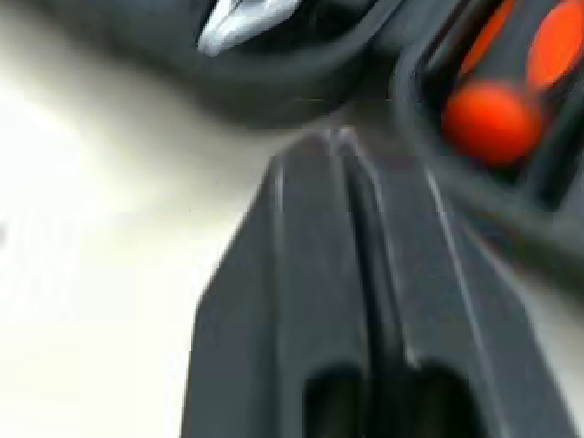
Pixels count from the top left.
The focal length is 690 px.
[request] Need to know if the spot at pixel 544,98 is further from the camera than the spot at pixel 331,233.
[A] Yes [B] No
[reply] [A]
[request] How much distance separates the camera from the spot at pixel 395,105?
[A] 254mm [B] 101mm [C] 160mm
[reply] [C]
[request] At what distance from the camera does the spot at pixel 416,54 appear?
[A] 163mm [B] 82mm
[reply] [A]
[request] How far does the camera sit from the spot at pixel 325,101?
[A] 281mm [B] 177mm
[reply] [B]
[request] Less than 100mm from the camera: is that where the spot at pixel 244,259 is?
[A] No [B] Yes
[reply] [B]
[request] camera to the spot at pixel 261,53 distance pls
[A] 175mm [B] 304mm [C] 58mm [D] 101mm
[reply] [A]
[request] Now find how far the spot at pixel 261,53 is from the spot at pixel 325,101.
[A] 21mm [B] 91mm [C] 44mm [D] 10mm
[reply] [A]
